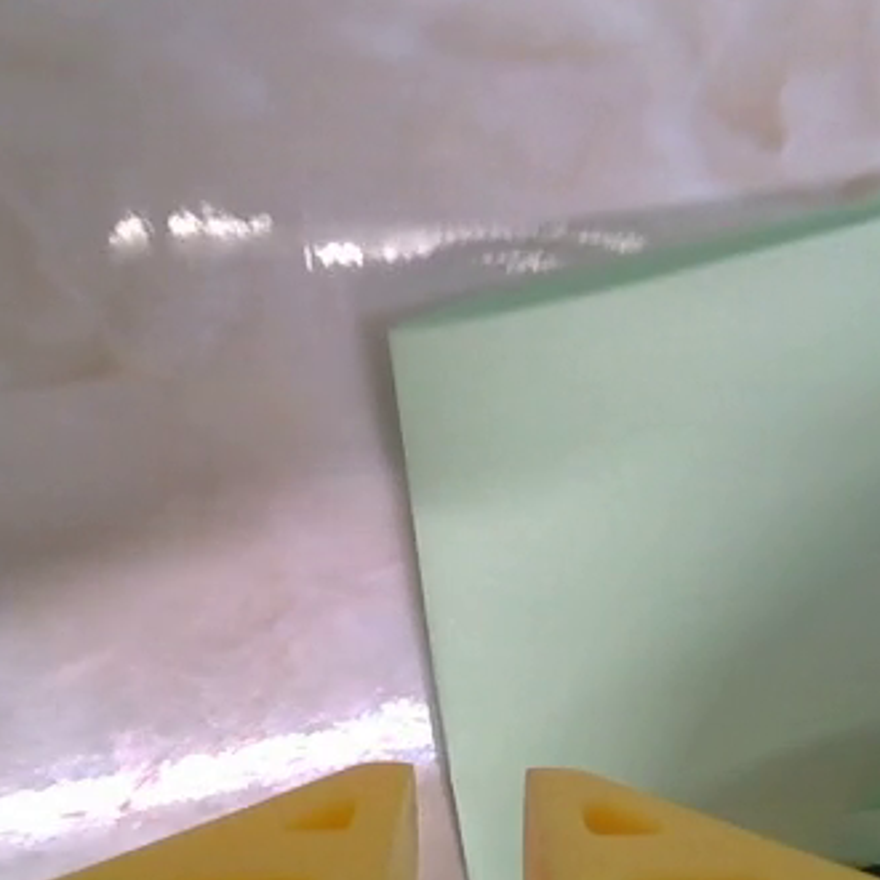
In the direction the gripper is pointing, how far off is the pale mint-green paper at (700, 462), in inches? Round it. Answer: 2 inches.
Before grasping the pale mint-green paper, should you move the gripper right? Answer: Yes.
